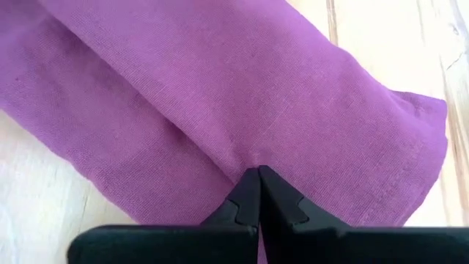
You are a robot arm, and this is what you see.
Which way should I jog the tool to line it up with the purple cloth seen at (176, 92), left or right? Tell me briefly.
Answer: That's left.
What forward advance puts the fingertips level with the purple cloth? A rough figure will do. Tell me briefly.
Answer: Looks like 1 cm.
in my own camera frame should I move up or down so I'm pointing straight at the purple cloth
Tell me briefly.
Answer: Head up to aim at the purple cloth.
